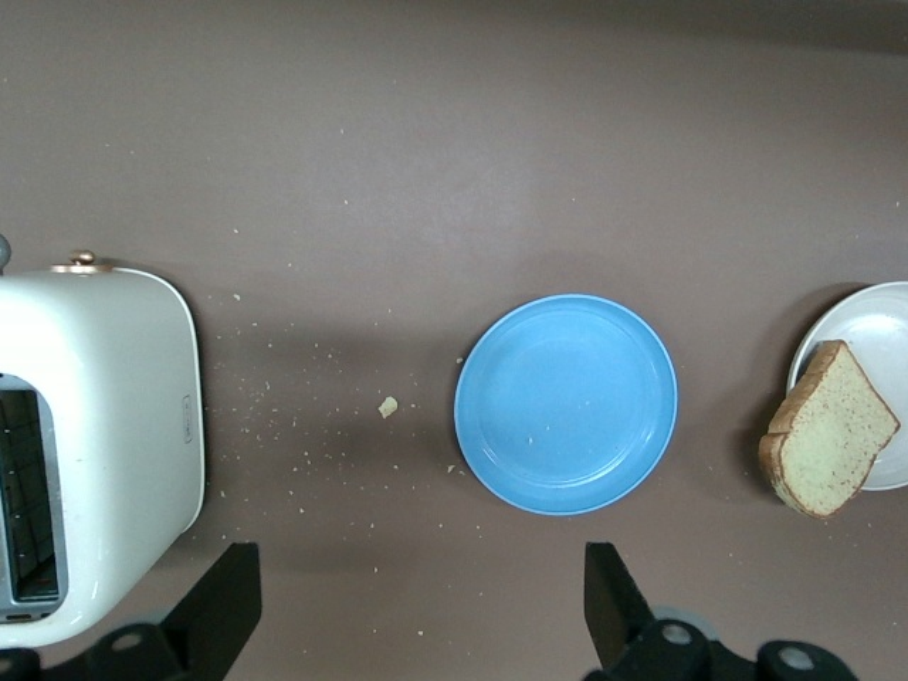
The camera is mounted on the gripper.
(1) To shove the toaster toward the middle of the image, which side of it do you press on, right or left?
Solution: left
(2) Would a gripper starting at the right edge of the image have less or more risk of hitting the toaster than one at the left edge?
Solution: less
